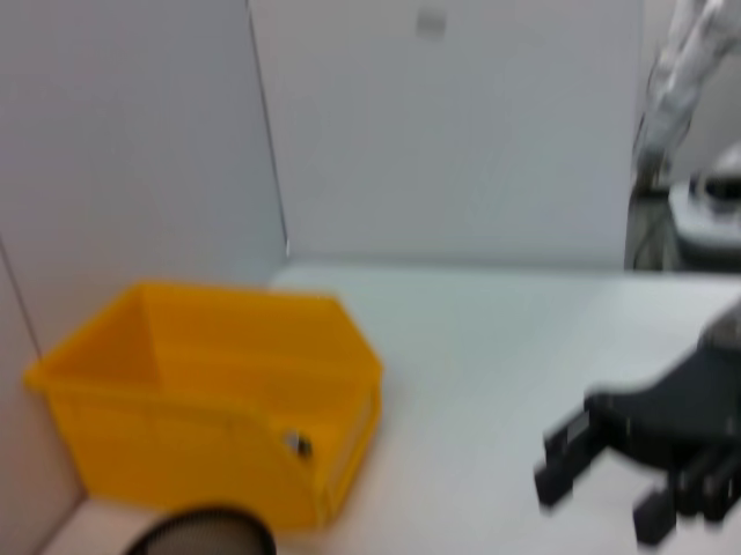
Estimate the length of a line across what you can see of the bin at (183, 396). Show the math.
Actual size ≈ 24.3 cm
Edges: (40, 391), (377, 419)
Apparent size = √((377 − 40)² + (419 − 391)²) = 338 px
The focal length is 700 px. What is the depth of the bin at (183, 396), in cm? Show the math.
Distance from the camera = focal length × actual size ÷ apparent size = 700 × 24.3 ÷ 338 = 50.3 cm
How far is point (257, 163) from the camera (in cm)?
80.7
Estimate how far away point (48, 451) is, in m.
0.52
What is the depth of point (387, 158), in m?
0.80
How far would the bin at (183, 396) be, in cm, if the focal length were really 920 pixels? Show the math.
Distance from the camera = focal length × actual size ÷ apparent size = 920 × 24.3 ÷ 338 = 66.1 cm
